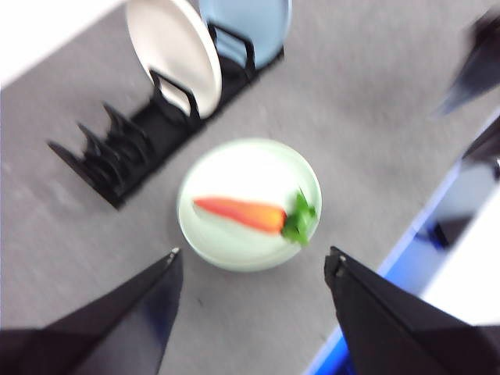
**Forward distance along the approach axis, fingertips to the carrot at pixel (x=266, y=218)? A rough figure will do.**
about 320 millimeters

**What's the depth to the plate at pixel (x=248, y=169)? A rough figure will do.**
about 543 millimeters

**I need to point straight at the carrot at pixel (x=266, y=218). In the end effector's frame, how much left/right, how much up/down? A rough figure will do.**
right by 15 millimeters; down by 134 millimeters

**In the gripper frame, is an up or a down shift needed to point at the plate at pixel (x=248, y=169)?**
down

